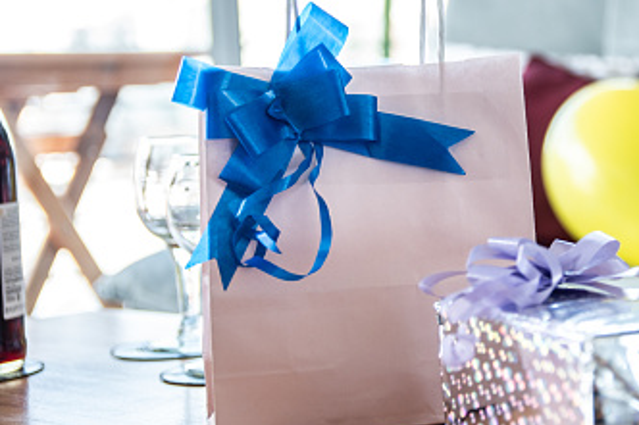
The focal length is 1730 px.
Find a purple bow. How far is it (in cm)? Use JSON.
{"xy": [537, 275], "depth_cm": 103.9}
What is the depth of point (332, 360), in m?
1.141
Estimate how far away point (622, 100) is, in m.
2.291
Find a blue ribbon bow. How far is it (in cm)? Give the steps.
Position in the image: (289, 131)
Edges: (189, 262), (374, 97)
Size in pixels = √((374 − 189)² + (262 − 97)²) = 248 px
Physical size ≈ 16.0 cm
Distance = focal length × physical size / size in pixels = 1730 × 16.0 / 248 = 111.6 cm
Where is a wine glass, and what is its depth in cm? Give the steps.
Position in the image: (187, 243)
Edges: (183, 154), (187, 383)
Size in pixels = √((187 − 183)² + (383 − 154)²) = 229 px
Physical size ≈ 17.4 cm
Distance = focal length × physical size / size in pixels = 1730 × 17.4 / 229 = 131.4 cm
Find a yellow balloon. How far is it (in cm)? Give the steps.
Position in the image: (614, 160)
Edges: (601, 229), (632, 79)
Size in pixels = √((632 − 601)² + (229 − 79)²) = 153 px
Physical size ≈ 20.2 cm
Distance = focal length × physical size / size in pixels = 1730 × 20.2 / 153 = 228.4 cm
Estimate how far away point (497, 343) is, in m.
1.022
